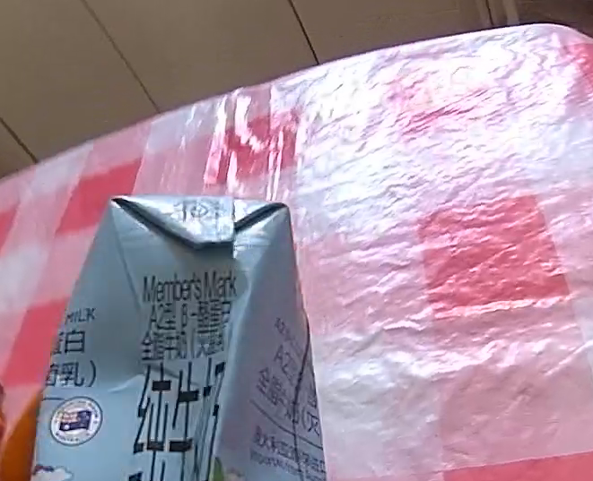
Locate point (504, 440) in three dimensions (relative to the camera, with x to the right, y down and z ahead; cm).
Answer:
(6.8, 5.8, 15.7)

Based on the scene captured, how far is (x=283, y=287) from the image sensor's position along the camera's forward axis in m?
0.11

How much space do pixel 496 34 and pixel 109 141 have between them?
282mm

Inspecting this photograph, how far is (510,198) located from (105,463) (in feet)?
0.65

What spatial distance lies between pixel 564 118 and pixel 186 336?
0.23 meters

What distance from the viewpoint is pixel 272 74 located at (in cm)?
113.6

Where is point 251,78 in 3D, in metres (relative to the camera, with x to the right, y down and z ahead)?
(-0.083, -0.349, 1.146)

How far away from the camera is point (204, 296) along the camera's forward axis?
103mm

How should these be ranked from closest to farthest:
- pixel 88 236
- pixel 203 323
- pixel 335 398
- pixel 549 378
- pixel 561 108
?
pixel 203 323
pixel 549 378
pixel 335 398
pixel 561 108
pixel 88 236

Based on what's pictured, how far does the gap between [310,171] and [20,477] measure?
0.662ft

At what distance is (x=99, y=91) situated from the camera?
116.8 centimetres

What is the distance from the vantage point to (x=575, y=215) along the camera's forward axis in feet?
0.68

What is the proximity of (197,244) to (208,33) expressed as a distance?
1.06 metres

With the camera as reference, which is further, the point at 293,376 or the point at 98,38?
the point at 98,38

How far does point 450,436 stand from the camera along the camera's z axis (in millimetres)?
165

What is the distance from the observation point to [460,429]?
165 millimetres

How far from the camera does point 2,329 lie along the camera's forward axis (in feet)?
0.95

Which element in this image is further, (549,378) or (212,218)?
(549,378)

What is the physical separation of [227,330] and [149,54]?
112.2 centimetres

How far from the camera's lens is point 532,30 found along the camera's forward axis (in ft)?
1.01

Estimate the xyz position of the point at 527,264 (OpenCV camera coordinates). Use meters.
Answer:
(0.089, 0.005, 0.201)

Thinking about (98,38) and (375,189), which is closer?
(375,189)

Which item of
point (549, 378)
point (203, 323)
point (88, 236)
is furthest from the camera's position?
point (88, 236)
